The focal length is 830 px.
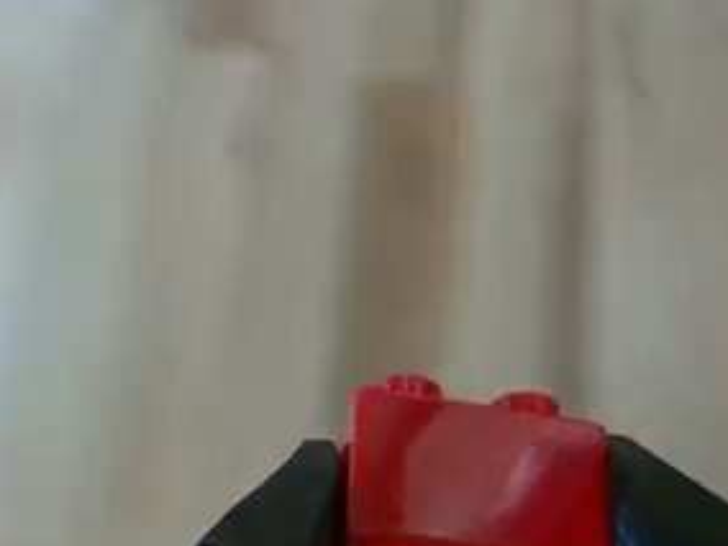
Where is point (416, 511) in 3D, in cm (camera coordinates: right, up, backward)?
(0.6, -2.6, -8.9)

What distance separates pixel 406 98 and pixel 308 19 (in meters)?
0.057

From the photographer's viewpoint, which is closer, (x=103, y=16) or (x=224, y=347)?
(x=224, y=347)

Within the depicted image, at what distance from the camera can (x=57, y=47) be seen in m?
0.366

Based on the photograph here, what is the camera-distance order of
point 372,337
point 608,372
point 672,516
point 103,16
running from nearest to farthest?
point 672,516 < point 608,372 < point 372,337 < point 103,16

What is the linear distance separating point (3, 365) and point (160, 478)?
3.20 inches

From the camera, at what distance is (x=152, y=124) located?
1.110ft

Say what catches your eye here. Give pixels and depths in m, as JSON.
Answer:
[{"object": "small red brick", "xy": [470, 508], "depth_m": 0.090}]

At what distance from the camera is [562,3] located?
0.311 m

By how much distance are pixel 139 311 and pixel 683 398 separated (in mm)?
192

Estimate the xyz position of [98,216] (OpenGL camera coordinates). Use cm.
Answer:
(-10.3, 2.1, -32.9)

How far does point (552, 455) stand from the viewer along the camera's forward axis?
0.308ft

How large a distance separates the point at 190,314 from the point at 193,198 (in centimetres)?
4.6

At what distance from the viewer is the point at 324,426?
0.905 ft

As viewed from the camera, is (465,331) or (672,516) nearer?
(672,516)

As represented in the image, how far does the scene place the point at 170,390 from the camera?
295mm

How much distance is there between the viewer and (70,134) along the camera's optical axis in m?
0.347

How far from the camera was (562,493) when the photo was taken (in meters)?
0.092
